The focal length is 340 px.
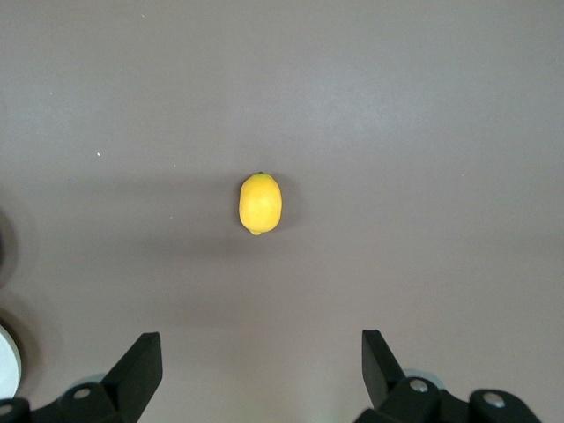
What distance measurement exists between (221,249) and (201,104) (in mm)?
225

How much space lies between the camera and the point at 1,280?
1.842 feet

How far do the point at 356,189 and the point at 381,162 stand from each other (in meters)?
0.055

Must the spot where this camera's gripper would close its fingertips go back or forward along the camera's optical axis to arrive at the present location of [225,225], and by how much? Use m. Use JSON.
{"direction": "forward", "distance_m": 0.375}

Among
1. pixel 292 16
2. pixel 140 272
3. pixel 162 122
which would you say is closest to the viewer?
pixel 292 16

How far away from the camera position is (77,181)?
527mm

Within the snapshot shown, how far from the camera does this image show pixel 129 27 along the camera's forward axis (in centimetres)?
48.1

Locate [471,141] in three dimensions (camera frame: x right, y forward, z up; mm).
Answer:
(281, 507, 107)

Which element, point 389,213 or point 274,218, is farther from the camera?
point 389,213

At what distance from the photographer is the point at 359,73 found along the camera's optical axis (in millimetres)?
490

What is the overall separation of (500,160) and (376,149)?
0.620ft

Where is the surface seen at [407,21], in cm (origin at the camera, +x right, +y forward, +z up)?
(17.3, 47.5, 26.9)

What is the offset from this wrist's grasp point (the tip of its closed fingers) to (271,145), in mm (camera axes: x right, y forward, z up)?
(-8, 349, 160)

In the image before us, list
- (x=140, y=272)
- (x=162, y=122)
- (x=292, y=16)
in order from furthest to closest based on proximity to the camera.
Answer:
(x=140, y=272) → (x=162, y=122) → (x=292, y=16)

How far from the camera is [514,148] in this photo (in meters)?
0.508

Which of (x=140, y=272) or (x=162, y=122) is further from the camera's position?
(x=140, y=272)

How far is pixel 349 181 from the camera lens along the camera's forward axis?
1.714 feet

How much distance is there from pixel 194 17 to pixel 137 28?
8.4 cm

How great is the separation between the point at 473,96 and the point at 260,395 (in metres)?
0.598

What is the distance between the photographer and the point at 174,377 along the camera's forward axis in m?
0.595

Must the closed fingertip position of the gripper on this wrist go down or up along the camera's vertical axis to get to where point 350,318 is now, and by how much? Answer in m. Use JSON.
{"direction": "down", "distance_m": 0.117}

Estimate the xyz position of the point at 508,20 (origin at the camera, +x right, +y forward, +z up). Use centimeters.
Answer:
(31.4, 47.3, 26.9)

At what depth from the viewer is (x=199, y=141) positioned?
51.3cm

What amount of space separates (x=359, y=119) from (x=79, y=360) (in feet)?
2.037

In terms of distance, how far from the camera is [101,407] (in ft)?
0.314

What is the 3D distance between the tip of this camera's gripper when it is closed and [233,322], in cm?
43.4

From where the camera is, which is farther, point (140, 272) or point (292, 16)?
point (140, 272)
